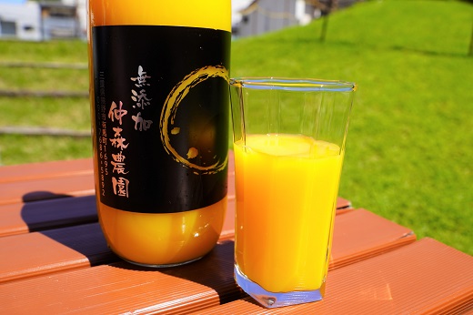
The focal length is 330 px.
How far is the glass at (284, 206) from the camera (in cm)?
18.4
